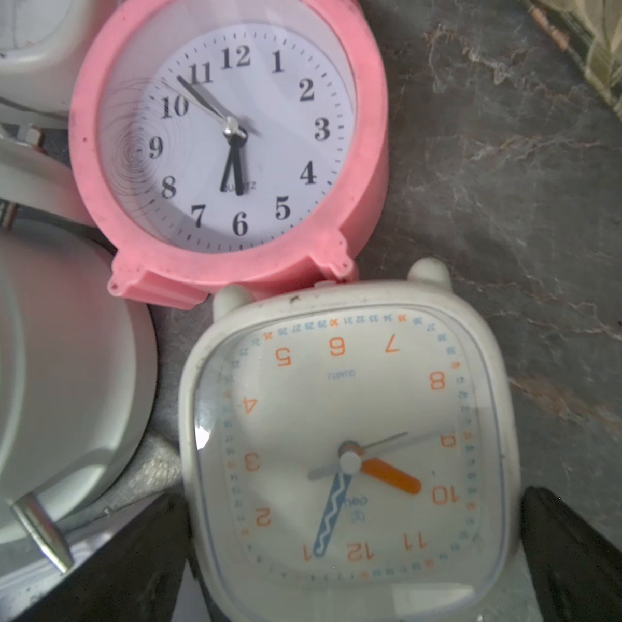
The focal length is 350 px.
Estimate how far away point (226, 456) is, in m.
0.094
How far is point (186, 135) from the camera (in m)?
0.124
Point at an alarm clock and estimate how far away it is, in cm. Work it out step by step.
Location: (351, 452)
Opposite edges: (182, 472), (514, 430)
Size in the image = √((514 - 182)² + (472 - 430)²) = 335 px
Real size ≈ 8.7 cm
Depth = focal length × real size / size in the image = 350 × 8.7 / 335 = 9.1 cm
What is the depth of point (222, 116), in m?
0.123
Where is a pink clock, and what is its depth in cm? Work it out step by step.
Location: (230, 102)
Opposite edges: (70, 154), (386, 154)
Size in the image = 386 - 70 = 316 px
Real size ≈ 10.2 cm
Depth = focal length × real size / size in the image = 350 × 10.2 / 316 = 11.3 cm
